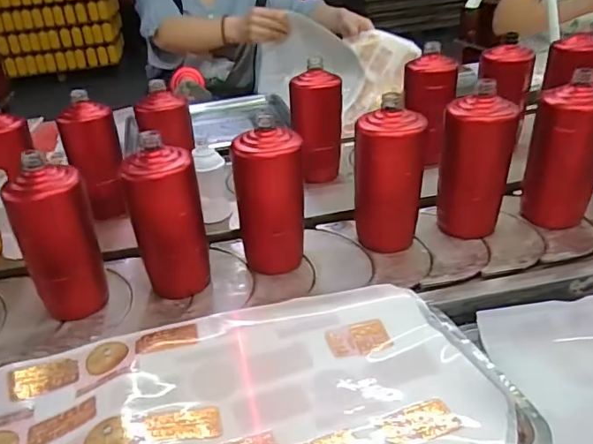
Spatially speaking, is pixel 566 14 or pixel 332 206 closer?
pixel 332 206

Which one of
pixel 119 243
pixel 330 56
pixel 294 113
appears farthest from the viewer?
pixel 330 56

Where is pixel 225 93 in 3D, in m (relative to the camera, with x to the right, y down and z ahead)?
(-0.207, -0.376, 1.463)

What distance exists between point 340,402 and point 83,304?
1.083ft

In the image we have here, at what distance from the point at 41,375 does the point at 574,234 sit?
661 millimetres

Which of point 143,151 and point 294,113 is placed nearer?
point 143,151

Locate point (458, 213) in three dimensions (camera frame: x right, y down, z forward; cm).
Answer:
(21.1, -1.2, 68.4)

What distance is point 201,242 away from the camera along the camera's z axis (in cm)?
59.3

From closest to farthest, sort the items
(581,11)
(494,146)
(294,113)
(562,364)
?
(562,364)
(494,146)
(294,113)
(581,11)

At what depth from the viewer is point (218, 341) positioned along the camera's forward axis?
1.563 feet

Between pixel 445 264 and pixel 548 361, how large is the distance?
16.3 cm

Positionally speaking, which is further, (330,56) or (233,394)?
(330,56)

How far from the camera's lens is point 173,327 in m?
0.49

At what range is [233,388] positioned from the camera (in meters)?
0.43

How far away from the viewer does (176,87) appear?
112.9 centimetres

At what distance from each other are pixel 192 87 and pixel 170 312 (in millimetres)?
678

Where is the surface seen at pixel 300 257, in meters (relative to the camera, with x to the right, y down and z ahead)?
(0.005, 0.046, 0.662)

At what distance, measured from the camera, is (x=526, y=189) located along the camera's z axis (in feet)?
2.34

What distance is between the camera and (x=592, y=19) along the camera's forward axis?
143.8 centimetres

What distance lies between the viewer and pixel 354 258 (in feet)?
2.17

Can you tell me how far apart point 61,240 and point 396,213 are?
15.61 inches

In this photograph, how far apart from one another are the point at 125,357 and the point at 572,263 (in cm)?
51.5

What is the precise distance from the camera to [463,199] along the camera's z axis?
2.218ft
